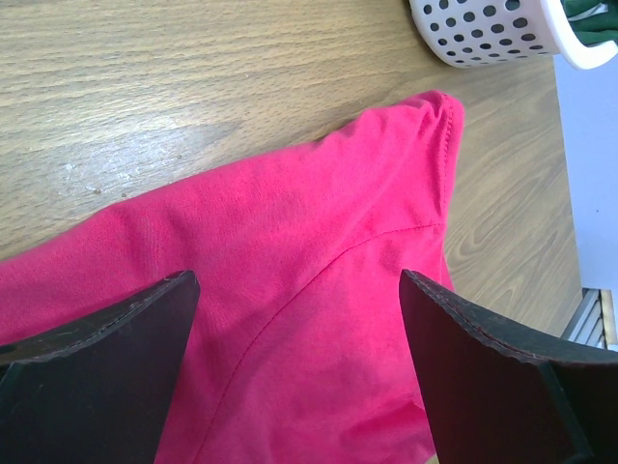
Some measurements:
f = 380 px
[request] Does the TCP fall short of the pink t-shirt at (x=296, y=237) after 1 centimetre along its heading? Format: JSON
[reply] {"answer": true}
